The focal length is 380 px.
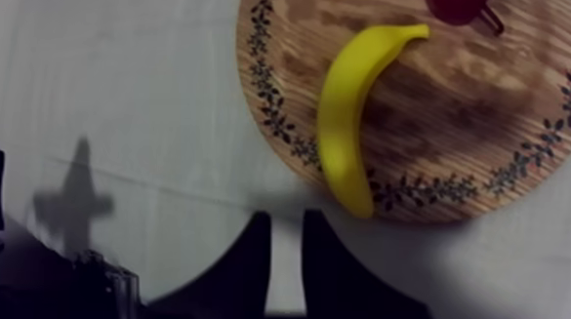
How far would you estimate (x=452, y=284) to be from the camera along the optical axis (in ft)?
0.845

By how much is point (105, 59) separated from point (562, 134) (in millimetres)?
470

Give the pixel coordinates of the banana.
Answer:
(352, 114)

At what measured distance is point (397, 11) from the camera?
273mm

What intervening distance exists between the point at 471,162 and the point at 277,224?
16.5 cm

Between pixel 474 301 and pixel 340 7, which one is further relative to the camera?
pixel 340 7

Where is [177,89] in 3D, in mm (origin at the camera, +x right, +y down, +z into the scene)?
(-109, -70, 365)

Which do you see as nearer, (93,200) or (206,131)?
(206,131)

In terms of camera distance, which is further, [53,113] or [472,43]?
[53,113]

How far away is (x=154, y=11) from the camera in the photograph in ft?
1.245

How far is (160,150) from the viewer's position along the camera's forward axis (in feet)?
1.222

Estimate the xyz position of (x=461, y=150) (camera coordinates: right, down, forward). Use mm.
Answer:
(126, -6, 252)

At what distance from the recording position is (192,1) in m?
0.358

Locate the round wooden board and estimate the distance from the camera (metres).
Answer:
(469, 95), 0.252 metres

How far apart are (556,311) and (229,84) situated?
13.42 inches

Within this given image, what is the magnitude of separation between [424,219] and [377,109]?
9.0 centimetres

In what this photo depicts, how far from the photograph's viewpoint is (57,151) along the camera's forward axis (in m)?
0.457

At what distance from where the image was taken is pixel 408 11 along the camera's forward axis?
270 millimetres

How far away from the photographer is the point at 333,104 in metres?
0.257
